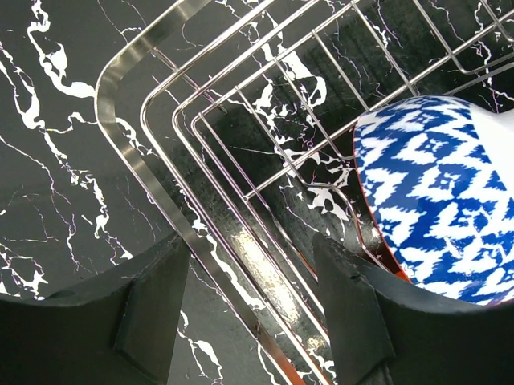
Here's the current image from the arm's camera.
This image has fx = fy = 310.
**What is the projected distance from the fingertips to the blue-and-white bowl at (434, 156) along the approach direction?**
The blue-and-white bowl at (434, 156) is 0.6 centimeters ahead.

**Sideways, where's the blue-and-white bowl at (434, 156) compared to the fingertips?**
6.9 centimeters to the right, more or less.

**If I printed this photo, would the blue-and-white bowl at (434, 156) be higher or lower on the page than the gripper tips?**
In the photo, the blue-and-white bowl at (434, 156) appears higher than the gripper tips.

